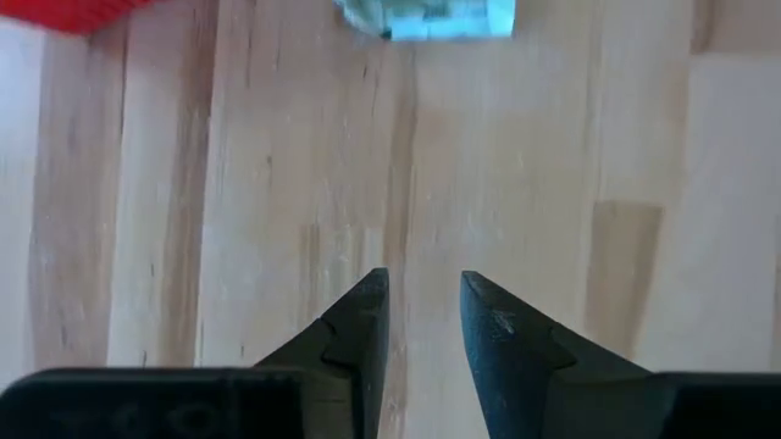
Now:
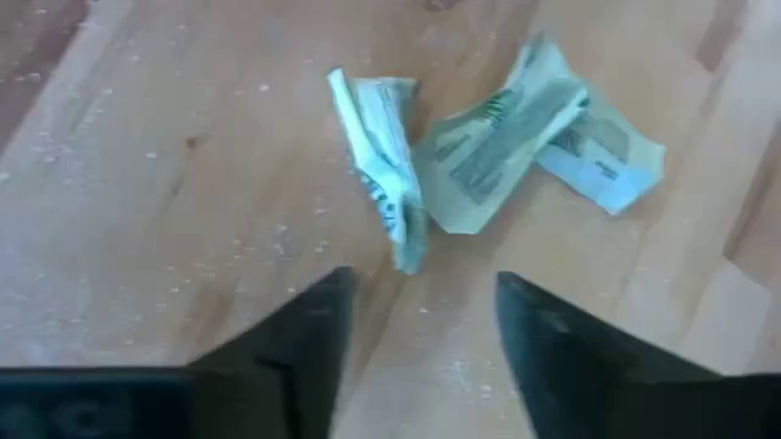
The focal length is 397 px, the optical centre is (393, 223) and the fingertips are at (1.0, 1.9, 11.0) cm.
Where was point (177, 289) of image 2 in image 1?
[289, 232]
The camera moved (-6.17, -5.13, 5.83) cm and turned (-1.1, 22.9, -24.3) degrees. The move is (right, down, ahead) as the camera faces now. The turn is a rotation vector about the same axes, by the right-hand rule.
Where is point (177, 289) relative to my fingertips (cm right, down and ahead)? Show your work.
Match in image 1: (289, 232)
Lens distortion: small
Corrected for the turn = (289, 232) rotated by (1.1, -22.9, 24.3) degrees = (102, 134)
Shift in y = 134 - 289 = -155 px
Pixels from centre = 134 - 223 = -89 px
Depth = (focal length * move down - pixels from centre * move ahead) / shift = (397 * (-5.13) - (-89) * 5.83) / (-155) = (-2036.61 - (-518.87)) / (-155) = -1517.74 / (-155) = 9.8 cm
Right of the camera = (x - centre x) * depth / focal length = (177 - 393) * 9.8 / 397 = -5.3 cm
Down from the camera = (y - centre y) * depth / focal length = (289 - 223) * 9.8 / 397 = 1.6 cm
From the fingertips = (right, down, depth) - fingertips = (-5.3, 1.6, 9.8) - (1.0, 1.9, 11.0) = (-6.3, -0.3, -1.2) cm
Would closing now pinch that exact spot? no
